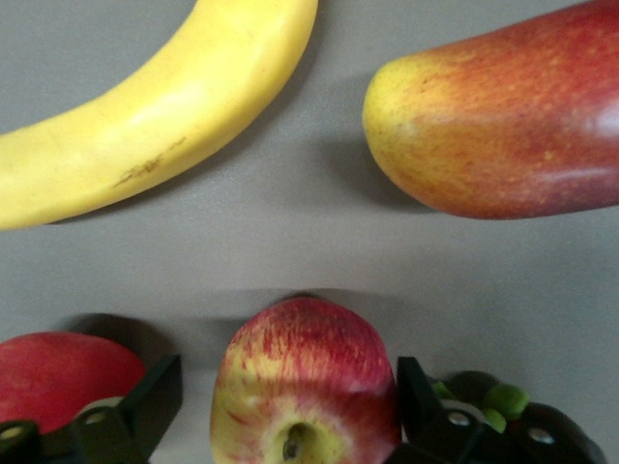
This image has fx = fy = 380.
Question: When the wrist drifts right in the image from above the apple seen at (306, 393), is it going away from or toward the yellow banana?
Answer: away from

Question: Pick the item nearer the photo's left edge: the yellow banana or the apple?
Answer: the yellow banana

